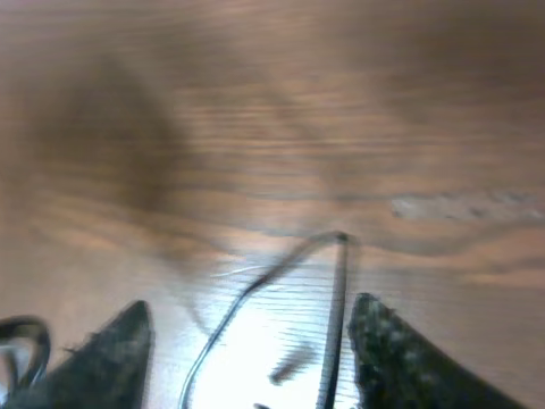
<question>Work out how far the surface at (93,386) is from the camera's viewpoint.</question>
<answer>Depth: 60 millimetres.</answer>
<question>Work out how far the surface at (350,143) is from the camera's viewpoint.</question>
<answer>Depth: 250 millimetres.</answer>
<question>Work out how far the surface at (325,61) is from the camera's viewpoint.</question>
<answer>Depth: 252 millimetres.</answer>
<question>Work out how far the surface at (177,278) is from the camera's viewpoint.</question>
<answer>Depth: 283 millimetres.</answer>
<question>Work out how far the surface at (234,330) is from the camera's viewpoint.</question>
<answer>Depth: 273 millimetres.</answer>
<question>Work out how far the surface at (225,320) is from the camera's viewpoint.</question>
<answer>Depth: 275 millimetres.</answer>
